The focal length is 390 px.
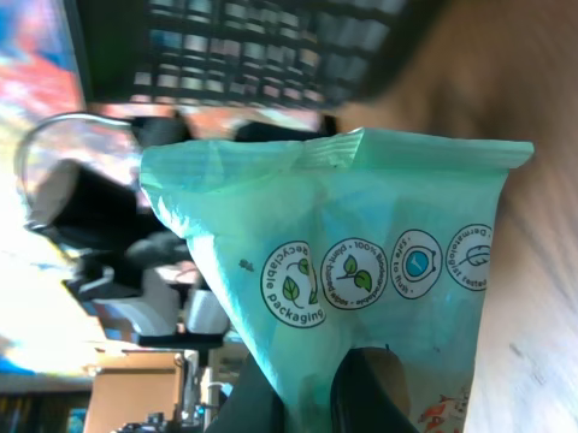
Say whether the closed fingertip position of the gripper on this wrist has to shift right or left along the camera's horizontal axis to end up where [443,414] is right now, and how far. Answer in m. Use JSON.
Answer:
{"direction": "right", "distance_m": 0.036}

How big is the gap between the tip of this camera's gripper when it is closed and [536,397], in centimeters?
18.1

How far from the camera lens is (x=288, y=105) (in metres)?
0.38

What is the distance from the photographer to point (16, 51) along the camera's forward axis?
82.4cm

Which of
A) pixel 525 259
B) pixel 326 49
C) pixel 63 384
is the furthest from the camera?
pixel 63 384

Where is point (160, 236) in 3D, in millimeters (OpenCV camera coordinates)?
(-106, 16, 325)

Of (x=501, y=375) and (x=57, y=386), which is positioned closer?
(x=501, y=375)

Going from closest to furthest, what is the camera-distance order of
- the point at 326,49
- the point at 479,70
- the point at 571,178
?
the point at 571,178
the point at 479,70
the point at 326,49

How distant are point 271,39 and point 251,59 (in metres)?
0.03

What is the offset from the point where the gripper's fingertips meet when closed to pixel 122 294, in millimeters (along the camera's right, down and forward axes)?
(-156, 38, 270)

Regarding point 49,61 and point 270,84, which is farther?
point 49,61

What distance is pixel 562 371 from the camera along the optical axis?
0.628 ft

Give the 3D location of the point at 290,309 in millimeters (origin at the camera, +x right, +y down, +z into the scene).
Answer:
(0, 17, 70)

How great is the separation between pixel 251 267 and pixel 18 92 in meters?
1.11

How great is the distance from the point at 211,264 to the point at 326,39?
297 millimetres

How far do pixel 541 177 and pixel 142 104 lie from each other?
0.32m

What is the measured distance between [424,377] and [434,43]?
0.997ft

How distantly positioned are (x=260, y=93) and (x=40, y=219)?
8.24 inches

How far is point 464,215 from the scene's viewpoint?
0.285 feet

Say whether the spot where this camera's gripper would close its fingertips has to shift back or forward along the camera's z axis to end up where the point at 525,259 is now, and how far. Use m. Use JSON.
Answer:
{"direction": "forward", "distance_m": 0.123}

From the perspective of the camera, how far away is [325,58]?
339 mm

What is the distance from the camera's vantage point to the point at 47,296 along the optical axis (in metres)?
2.62

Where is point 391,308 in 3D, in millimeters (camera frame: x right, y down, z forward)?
(22, 19, 82)

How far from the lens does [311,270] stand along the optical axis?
0.243 feet

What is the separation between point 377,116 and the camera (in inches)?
15.88

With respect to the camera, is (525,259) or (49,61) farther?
(49,61)

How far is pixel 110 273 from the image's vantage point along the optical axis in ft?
1.15
